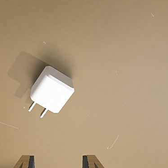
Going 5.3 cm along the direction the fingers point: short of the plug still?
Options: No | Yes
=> Yes
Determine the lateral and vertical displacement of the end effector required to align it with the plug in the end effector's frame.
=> Left 1 cm, up 1 cm
